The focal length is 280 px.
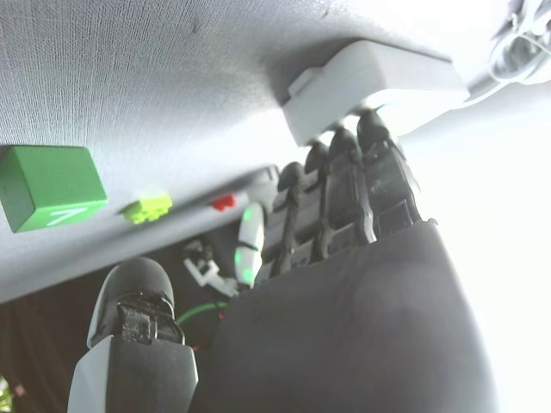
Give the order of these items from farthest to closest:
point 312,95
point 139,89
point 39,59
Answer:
point 312,95 → point 139,89 → point 39,59

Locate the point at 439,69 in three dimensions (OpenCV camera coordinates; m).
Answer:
(0.115, -0.119, 0.224)

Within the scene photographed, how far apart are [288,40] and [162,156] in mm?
111

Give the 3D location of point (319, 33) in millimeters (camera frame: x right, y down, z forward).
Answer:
(12, -89, 135)

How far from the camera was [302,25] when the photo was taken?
4.87 inches

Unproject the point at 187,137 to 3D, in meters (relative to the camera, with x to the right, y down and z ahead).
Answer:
(-0.067, -0.052, 0.177)

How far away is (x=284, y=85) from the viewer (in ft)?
0.56

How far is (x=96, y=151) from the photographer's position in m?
0.15

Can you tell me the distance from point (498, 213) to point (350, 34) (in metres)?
0.51

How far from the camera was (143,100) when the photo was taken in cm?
12.4

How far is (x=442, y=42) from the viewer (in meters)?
0.21

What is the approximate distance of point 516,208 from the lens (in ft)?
1.64

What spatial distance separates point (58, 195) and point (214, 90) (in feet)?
0.28

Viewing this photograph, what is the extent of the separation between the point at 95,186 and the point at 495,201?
1.937 feet

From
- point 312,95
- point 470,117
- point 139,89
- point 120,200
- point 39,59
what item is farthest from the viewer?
point 470,117

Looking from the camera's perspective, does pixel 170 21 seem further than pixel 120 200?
No

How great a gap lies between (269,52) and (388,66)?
0.234 ft

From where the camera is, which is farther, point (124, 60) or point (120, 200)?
point (120, 200)

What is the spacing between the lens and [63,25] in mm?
76

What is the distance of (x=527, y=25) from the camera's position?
19.3 centimetres

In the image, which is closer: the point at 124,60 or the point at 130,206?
the point at 124,60

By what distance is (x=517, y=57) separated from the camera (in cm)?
25.4

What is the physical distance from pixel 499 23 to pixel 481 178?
34.1cm
